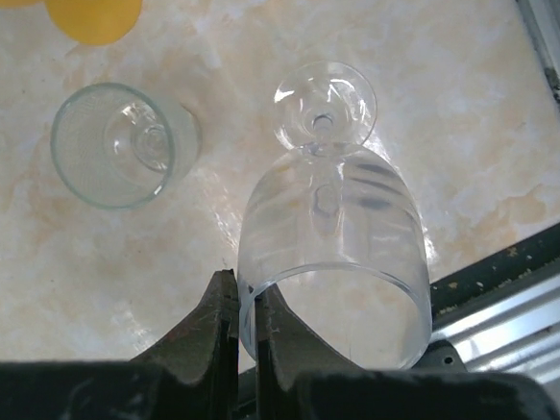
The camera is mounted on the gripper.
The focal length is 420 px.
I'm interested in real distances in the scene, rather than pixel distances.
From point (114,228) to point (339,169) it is 25 centimeters.
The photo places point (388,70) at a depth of 32 centimeters.
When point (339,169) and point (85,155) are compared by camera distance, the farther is point (85,155).
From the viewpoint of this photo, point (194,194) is 34 centimeters away.
